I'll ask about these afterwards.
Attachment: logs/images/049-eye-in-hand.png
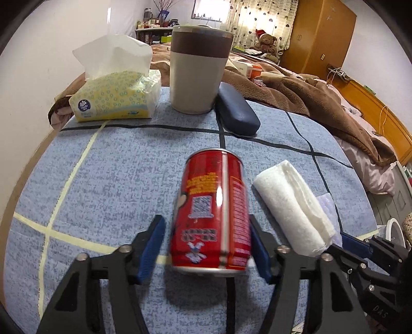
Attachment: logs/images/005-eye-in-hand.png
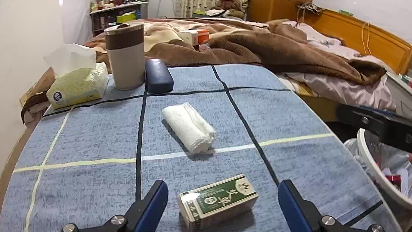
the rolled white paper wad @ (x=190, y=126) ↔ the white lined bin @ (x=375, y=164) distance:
31.3cm
